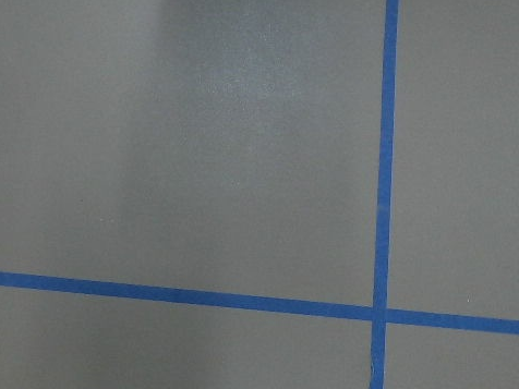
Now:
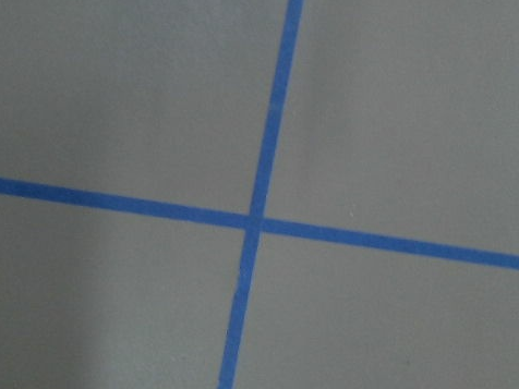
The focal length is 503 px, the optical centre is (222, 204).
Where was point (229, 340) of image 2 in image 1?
out of view
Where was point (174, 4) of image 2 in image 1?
[287, 132]
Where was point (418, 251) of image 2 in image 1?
out of view
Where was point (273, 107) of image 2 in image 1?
[381, 208]
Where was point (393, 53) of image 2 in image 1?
[481, 151]
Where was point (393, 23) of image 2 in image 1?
[476, 126]
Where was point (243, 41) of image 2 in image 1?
[348, 156]
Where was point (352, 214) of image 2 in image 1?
[470, 298]
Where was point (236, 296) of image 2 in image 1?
[370, 386]
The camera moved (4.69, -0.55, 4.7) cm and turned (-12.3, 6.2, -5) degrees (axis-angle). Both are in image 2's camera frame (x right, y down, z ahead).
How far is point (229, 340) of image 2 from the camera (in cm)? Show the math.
Same point in image 1: out of view, so can't triangulate
Estimated depth ≈ 33.3 cm
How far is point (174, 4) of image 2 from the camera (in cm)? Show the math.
Same point in image 1: (287, 132)
Lens distortion: small
Corrected for the turn = (287, 132) rotated by (12.3, -6.2, 5) degrees = (245, 22)
Parallax in x = 245 - 174 = 71 px
Pixels from centre = 245 - 222 = 23 px
Depth = (focal length * move right - pixels from centre * move ahead) / parallax = (503 * 4.69 - 23 * 4.7) / 71 = (2359.07 - 108.1) / 71 = 2250.97 / 71 = 31.7 cm
